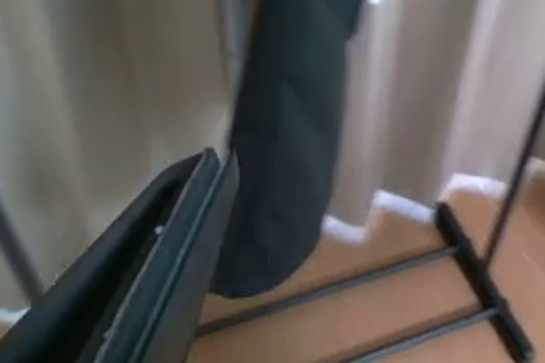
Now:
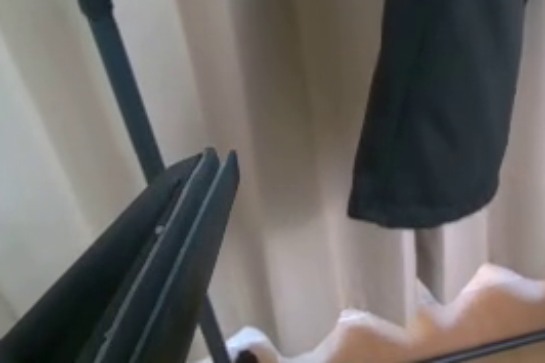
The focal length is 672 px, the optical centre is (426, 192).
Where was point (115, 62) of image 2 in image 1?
out of view
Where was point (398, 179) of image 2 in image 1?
[241, 264]
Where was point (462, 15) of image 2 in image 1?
[294, 140]
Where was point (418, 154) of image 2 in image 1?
[258, 244]
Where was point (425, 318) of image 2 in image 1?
hidden
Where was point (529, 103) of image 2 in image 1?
[352, 83]
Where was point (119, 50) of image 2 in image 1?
out of view
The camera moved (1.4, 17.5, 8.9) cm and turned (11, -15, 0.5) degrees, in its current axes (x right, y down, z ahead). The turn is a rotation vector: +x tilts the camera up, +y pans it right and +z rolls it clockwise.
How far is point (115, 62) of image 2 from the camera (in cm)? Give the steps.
In image 1: out of view, so can't triangulate
Estimated depth: about 61.3 cm
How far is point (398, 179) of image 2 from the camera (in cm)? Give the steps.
In image 1: (241, 264)
Lens distortion: small
Without the rotation = (241, 264) rotated by (-11, 15, -0.5) degrees = (420, 395)
Parallax in y = 395 - 179 = 216 px
Pixels from centre = 395 - 192 = 203 px
Depth = (focal length * move down - pixels from centre * move ahead) / parallax = (672 * 17.5 - 203 * 8.9) / 216 = (11760 - 1806.7) / 216 = 9953.3 / 216 = 46.1 cm
